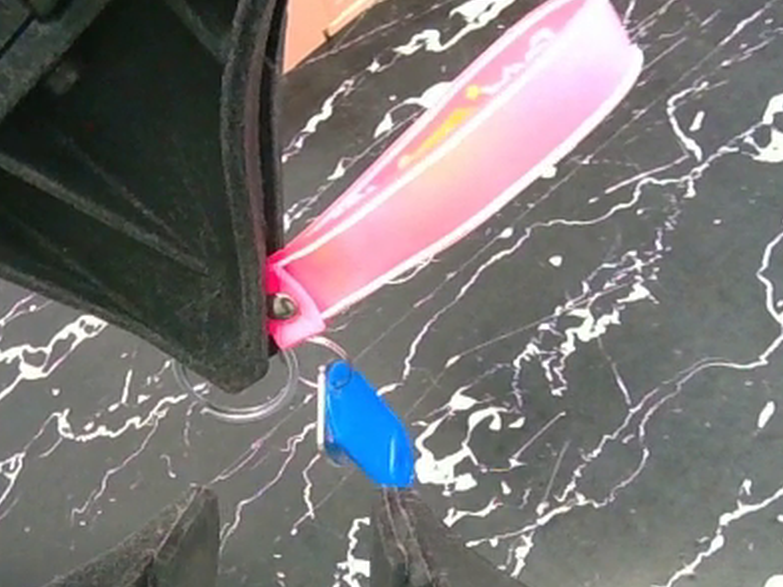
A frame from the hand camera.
**To guard the pink strap near (562, 68) against a sideways collision with the blue key near (358, 428), on which side of the pink strap near (562, 68) should a bumper go, right or left?**
left

**In standard image pixel coordinates, would the check x(the pink strap near (562, 68)) > x(the blue key near (358, 428)) pass?**
yes

